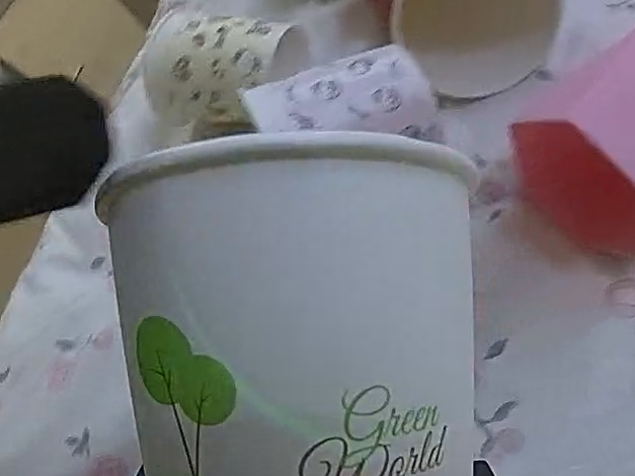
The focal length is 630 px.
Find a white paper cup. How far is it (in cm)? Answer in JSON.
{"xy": [292, 276], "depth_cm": 8.1}
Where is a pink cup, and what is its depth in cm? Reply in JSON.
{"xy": [613, 148], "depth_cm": 18.1}
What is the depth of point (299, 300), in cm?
8.1
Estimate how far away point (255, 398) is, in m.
0.082
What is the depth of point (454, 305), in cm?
9.2
